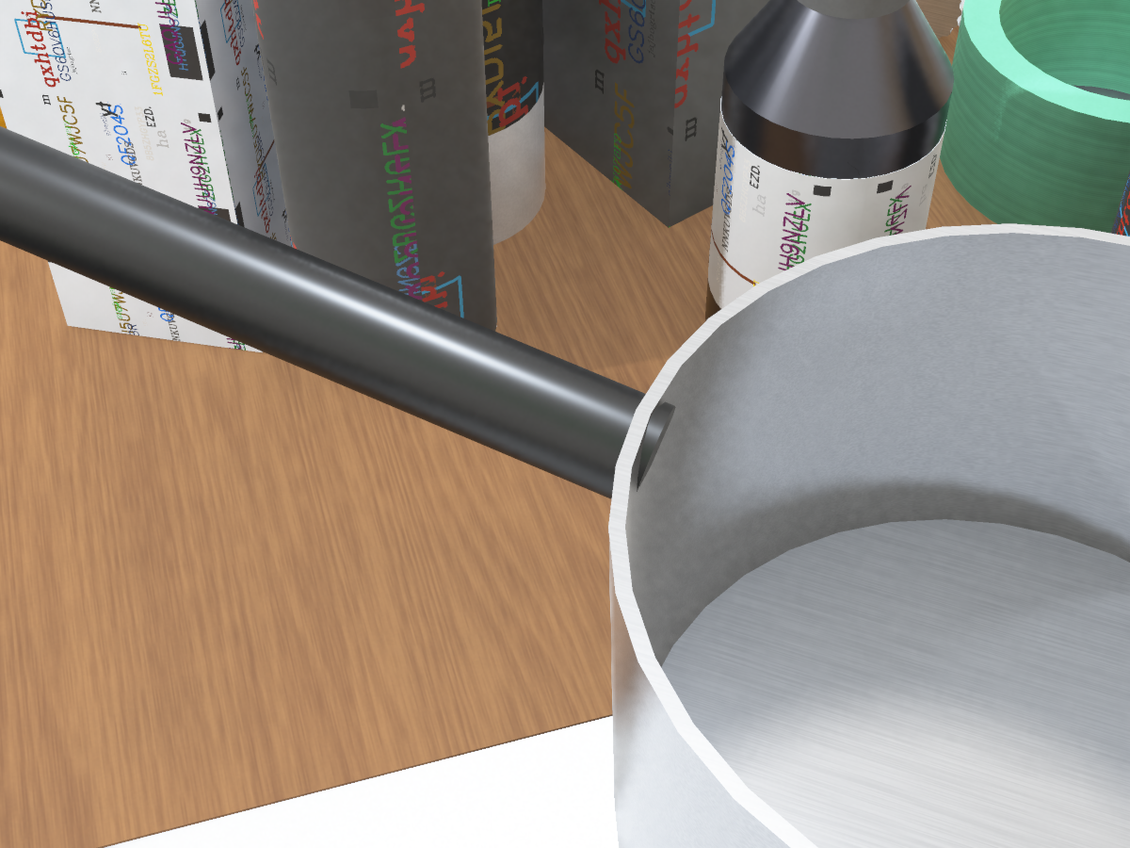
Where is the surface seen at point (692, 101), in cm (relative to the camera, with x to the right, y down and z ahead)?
(3.6, -9.1, 47.1)

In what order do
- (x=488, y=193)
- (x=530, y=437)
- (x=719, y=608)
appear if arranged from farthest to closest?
1. (x=488, y=193)
2. (x=719, y=608)
3. (x=530, y=437)

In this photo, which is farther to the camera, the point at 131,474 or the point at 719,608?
the point at 131,474

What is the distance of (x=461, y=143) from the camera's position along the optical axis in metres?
0.401

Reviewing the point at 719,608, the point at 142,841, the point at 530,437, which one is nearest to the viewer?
the point at 530,437

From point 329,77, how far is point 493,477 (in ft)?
0.372

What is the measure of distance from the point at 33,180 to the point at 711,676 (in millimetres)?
183

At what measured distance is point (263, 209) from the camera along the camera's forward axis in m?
0.448

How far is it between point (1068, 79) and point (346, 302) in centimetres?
31.8

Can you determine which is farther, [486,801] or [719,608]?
[719,608]

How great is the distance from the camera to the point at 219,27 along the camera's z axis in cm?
40.0

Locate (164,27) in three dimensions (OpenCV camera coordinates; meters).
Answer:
(-0.093, -0.092, 0.389)

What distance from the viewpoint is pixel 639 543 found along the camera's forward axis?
0.332 metres

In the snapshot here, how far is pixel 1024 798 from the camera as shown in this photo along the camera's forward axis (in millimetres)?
363

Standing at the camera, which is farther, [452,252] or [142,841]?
[452,252]

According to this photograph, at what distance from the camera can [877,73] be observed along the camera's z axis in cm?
39.0

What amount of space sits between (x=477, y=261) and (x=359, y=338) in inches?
4.52

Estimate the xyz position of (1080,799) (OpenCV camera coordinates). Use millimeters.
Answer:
(112, 82, 363)

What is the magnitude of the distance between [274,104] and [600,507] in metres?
0.128

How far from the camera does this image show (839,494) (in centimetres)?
40.4

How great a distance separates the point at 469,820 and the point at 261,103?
193 millimetres

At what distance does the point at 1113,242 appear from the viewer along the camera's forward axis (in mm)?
350

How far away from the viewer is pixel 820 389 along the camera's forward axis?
1.225 feet
